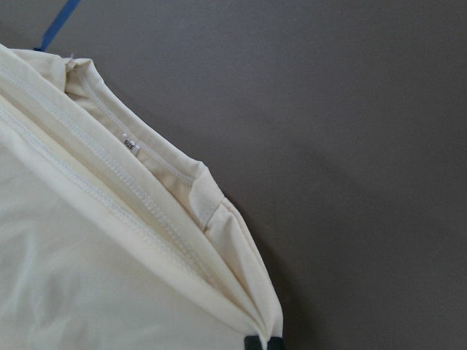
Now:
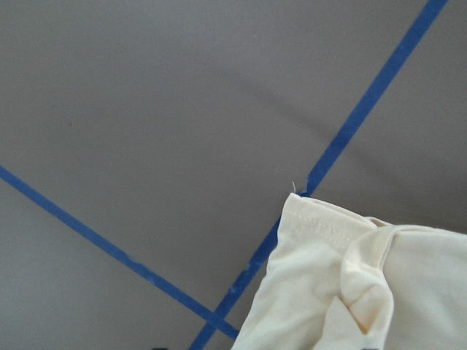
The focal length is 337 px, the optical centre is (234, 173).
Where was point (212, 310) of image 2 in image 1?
out of view
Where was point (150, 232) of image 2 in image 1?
out of view
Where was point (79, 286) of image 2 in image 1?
out of view
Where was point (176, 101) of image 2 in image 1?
out of view
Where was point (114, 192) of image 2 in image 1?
out of view
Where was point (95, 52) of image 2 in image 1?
out of view
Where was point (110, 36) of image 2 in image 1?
out of view
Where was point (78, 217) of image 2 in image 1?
out of view
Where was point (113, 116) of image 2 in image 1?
out of view
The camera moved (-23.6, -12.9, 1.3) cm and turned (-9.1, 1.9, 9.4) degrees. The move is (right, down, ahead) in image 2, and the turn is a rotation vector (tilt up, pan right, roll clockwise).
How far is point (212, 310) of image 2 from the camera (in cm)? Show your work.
Match in image 1: out of view, so can't triangulate
Estimated depth ≈ 26.4 cm
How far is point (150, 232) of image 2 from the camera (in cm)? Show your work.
Match in image 1: out of view, so can't triangulate
Estimated depth ≈ 26.9 cm
